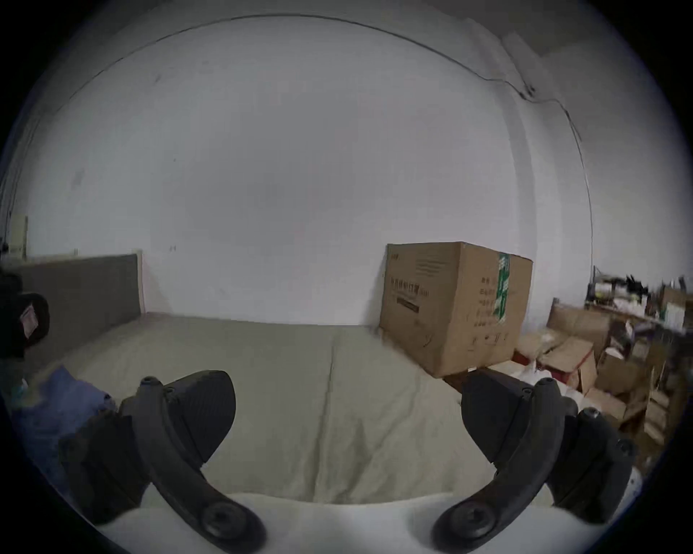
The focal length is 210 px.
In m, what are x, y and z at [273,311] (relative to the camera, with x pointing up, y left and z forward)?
(-0.184, 0.398, 1.070)

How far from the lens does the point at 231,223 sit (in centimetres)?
96.3

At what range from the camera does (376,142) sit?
3.501 feet

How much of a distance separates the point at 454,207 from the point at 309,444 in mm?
1480

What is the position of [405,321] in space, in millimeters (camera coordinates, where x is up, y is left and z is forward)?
(-204, -276, 920)

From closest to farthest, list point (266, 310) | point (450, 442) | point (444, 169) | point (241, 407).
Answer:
point (450, 442)
point (241, 407)
point (266, 310)
point (444, 169)

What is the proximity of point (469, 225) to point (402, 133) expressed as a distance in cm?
79.0

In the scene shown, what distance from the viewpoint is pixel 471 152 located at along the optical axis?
1.222 m

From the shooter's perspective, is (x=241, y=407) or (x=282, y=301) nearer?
(x=241, y=407)

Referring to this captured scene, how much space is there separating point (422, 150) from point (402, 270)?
33.48 inches

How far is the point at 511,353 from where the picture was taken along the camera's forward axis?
2.442ft

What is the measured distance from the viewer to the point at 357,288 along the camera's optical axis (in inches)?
45.88

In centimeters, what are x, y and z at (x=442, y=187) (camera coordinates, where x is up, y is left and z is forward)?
(60.4, -64.4, 119.9)

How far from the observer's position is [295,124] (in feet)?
3.126

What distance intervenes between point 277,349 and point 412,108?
170.0 centimetres

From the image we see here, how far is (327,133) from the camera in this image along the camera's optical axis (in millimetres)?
1001

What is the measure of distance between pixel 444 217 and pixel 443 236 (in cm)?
12.9

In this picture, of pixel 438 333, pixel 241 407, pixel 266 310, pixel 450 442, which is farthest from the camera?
pixel 266 310

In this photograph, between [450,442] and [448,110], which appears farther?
[448,110]

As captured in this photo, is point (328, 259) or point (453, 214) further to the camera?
point (453, 214)

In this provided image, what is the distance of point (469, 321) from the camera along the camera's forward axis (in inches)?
25.23

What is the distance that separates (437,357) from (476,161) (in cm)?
150.6

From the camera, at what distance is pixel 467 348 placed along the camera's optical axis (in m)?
0.656
